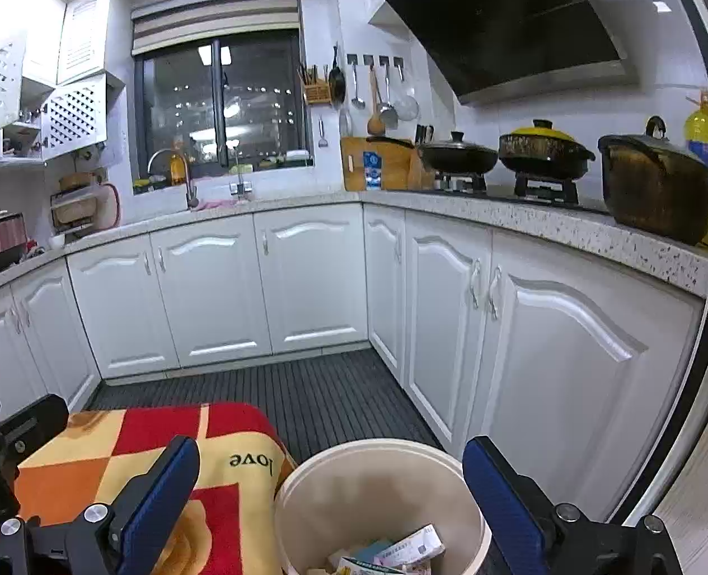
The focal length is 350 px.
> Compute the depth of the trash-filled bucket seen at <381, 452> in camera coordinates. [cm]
44.6
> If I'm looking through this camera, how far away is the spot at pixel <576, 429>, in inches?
17.1
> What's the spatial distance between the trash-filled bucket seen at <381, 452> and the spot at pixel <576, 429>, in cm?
32.1
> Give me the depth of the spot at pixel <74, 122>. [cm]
118.5
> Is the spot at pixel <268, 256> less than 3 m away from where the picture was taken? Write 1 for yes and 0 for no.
1
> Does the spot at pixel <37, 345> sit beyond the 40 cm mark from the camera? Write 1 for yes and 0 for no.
1
